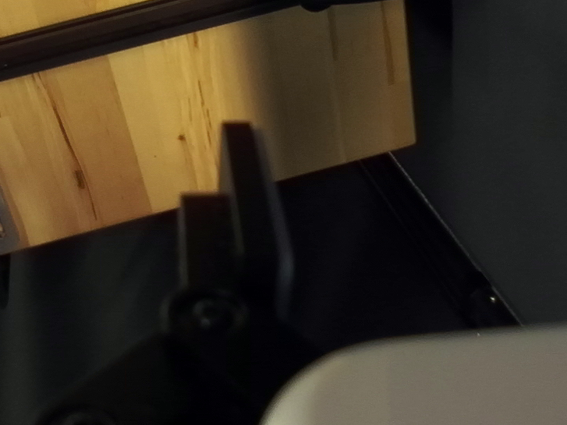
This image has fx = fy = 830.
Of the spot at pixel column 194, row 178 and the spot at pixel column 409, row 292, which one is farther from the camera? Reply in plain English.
The spot at pixel column 409, row 292 is further.
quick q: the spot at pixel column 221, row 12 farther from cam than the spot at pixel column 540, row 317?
no
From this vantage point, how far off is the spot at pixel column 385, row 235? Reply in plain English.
It's roughly 85.0 cm from the lens.
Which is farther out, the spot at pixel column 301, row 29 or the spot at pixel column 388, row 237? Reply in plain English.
The spot at pixel column 388, row 237 lies farther out.
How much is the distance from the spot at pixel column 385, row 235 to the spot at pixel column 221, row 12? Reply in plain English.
About 40.3 cm, straight-line.
